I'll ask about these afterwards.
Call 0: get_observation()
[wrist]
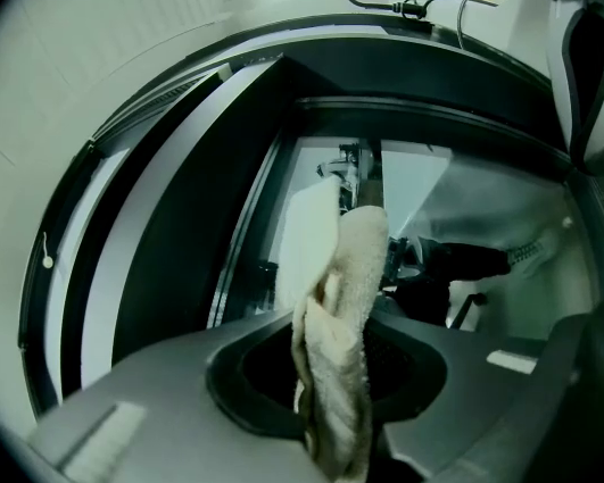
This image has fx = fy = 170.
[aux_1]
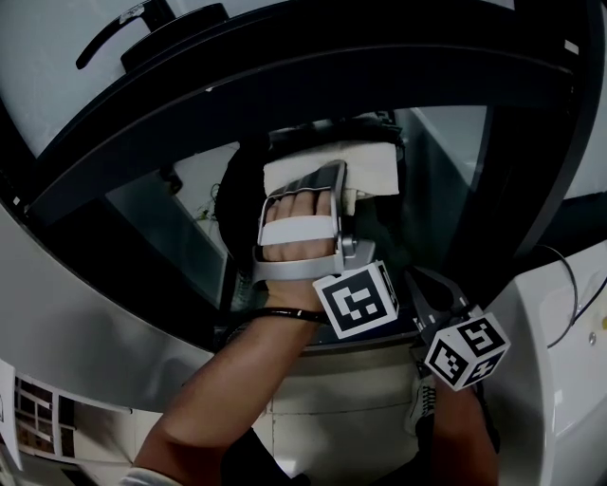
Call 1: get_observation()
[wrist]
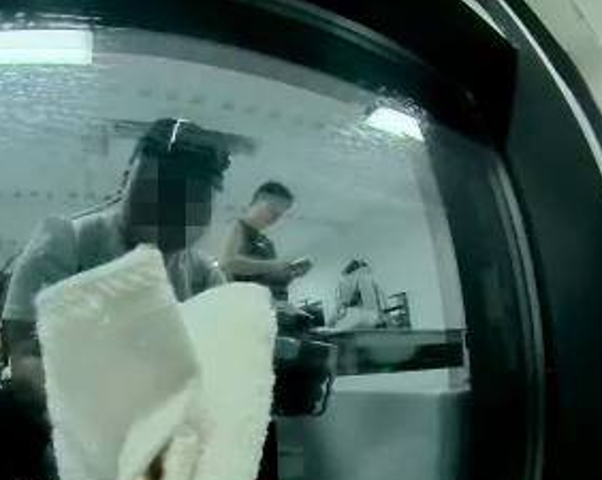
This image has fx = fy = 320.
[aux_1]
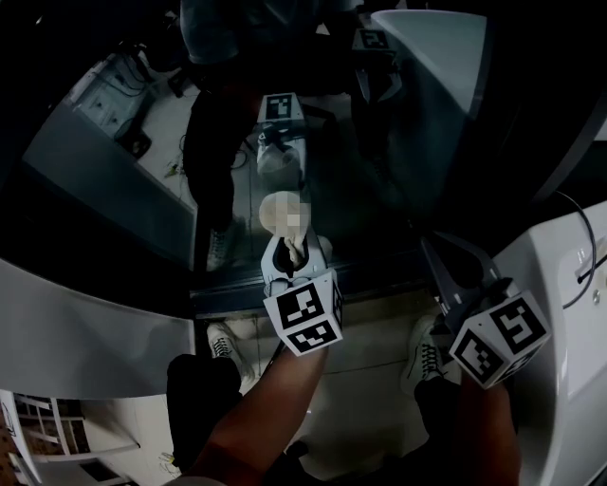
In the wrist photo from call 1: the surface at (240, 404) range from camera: 8.7 centimetres.
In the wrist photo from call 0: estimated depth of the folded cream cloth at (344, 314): 7.6 centimetres.
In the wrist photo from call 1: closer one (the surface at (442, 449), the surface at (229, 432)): The surface at (229, 432).
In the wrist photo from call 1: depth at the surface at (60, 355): 7.3 centimetres.
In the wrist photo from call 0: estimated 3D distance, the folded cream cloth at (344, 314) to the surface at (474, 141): 41.9 centimetres.
